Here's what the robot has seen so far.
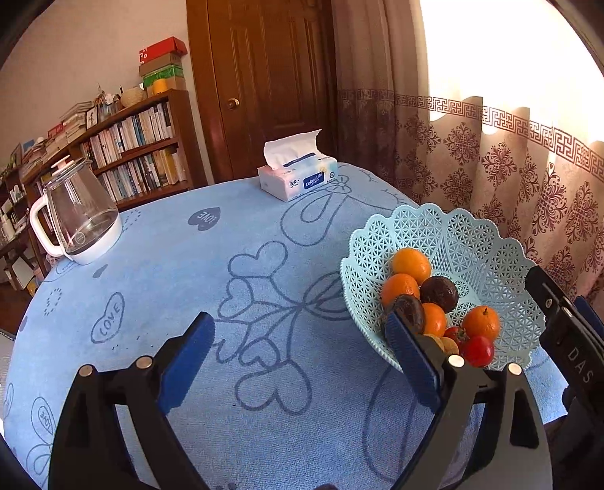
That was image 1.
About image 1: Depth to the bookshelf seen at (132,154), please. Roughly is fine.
I'd estimate 972 mm.
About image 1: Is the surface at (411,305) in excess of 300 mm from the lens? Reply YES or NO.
NO
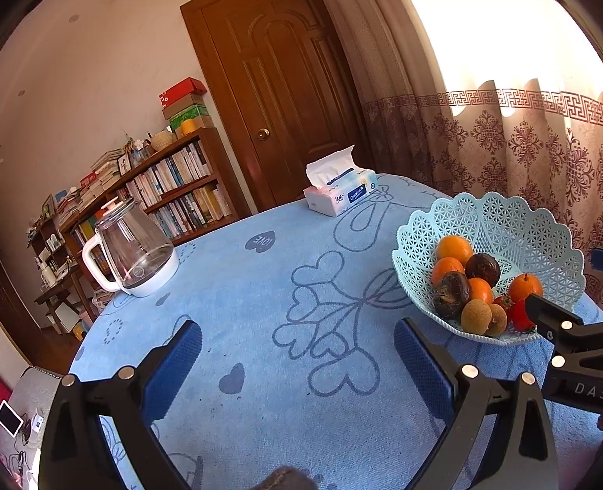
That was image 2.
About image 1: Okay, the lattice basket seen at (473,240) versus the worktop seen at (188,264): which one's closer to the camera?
The lattice basket is nearer the lens.
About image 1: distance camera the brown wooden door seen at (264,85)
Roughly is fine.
Around 1078 mm.
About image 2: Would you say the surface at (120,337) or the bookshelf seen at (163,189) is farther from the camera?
The bookshelf seen at (163,189), it's more distant.
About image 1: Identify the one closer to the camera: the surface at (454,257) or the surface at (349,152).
The surface at (454,257) is closest.
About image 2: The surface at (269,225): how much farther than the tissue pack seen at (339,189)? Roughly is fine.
It's 71 mm deeper.
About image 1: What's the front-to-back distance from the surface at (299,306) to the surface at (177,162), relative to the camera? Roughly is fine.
That's about 862 mm.
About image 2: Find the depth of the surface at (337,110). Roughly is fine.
Estimated at 1235 mm.
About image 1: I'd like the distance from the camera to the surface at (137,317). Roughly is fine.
The camera is 218 mm from the surface at (137,317).
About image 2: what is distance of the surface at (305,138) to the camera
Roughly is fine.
I'd say 1310 mm.
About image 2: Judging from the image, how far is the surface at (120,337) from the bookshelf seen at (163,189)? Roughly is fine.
It comes to 1183 mm.
